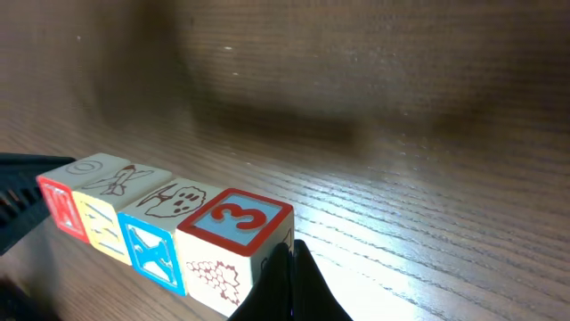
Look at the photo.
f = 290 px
To get my fingers lined up with the whitish block @ x=233, y=234, which way and how far do I move sideways?
=> 0.016 meters to the left
